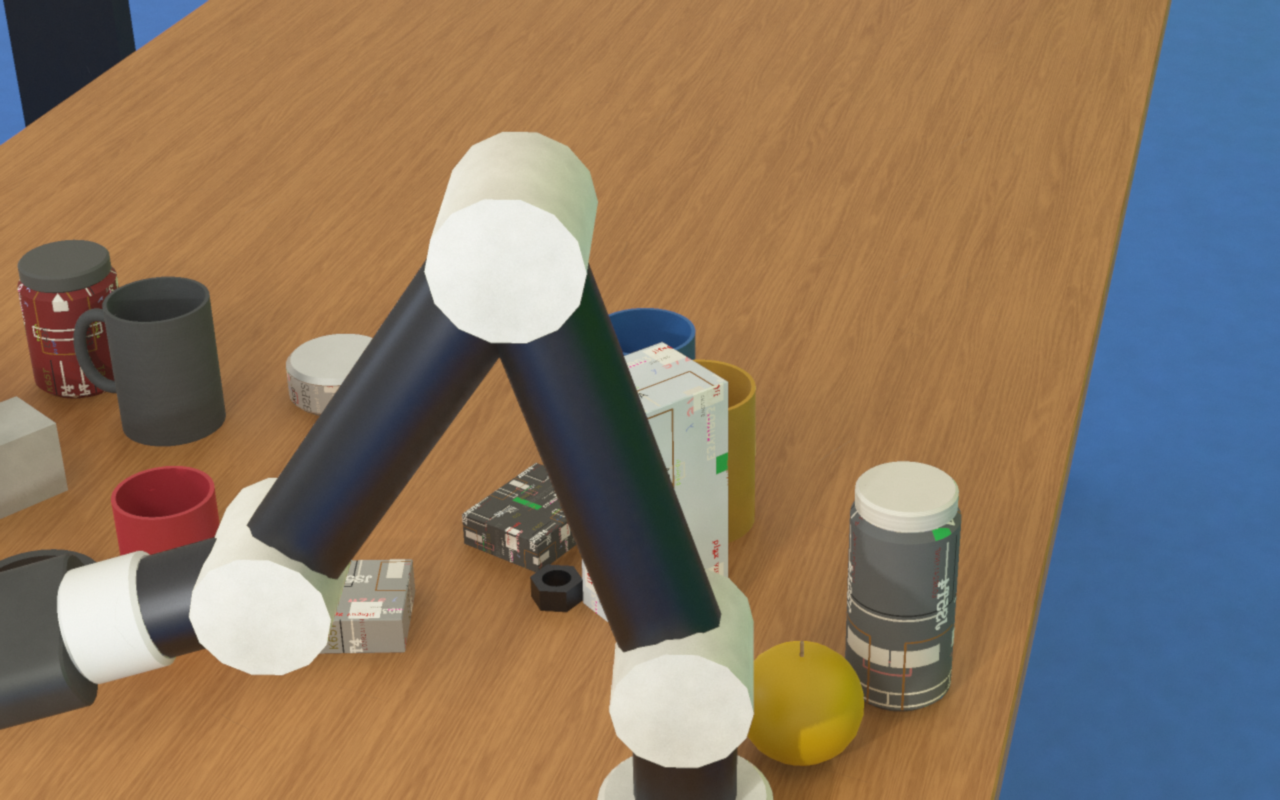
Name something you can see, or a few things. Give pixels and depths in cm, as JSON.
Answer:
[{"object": "nut", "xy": [556, 588], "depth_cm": 142.0}, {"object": "box", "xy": [520, 522], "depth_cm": 147.5}]

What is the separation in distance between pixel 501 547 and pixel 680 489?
0.19 m

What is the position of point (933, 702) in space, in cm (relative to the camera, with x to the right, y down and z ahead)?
(18.6, 19.2, 131.9)

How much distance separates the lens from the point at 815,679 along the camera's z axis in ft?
4.08

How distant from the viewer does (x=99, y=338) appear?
1.68m

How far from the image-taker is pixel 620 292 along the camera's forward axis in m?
1.85

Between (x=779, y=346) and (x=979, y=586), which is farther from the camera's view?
(x=779, y=346)

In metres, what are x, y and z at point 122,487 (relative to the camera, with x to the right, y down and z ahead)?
(-0.347, 0.059, 1.398)

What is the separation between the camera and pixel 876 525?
49.55 inches

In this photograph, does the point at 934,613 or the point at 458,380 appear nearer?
the point at 458,380

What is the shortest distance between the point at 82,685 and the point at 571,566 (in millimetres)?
388

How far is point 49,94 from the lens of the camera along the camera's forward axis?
3.59 m

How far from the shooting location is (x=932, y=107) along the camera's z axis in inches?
87.47

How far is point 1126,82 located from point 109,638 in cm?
147.5

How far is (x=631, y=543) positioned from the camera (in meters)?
1.09

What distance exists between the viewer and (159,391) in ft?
5.27

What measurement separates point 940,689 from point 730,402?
293mm

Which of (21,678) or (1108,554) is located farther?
(1108,554)
